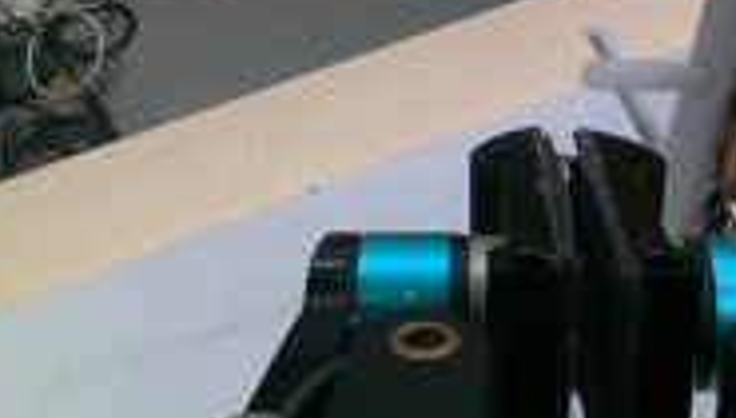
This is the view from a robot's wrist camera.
Camera-to-spot at (399, 264) range? (Unit: centimetres) Leave out the unit.

8.7

which of the spot at (77, 205) and the spot at (646, 197) does the camera see from farther away

spot at (77, 205)

Could you figure out which of the spot at (21, 264) and the spot at (706, 69) is farther away?

spot at (21, 264)

The spot at (371, 113) is how far from the camera? (Unit: centimetres) Leave out the unit.

42.5

What's the camera depth reading for the spot at (232, 125)? (Unit: centimetres) Leave out the unit.

42.8

The spot at (21, 264) and the spot at (232, 125): distance? (Unit: centimetres) Leave out the unit.

11.0

